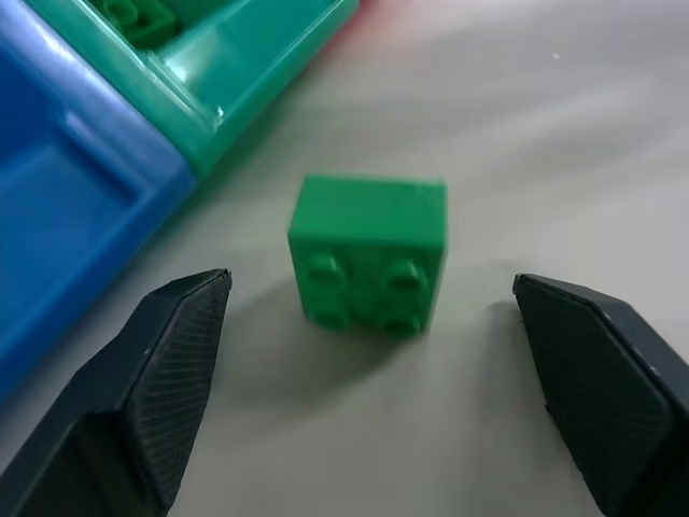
<question>will need to grip the block, how wide is it</question>
<answer>About 0.033 m across.</answer>
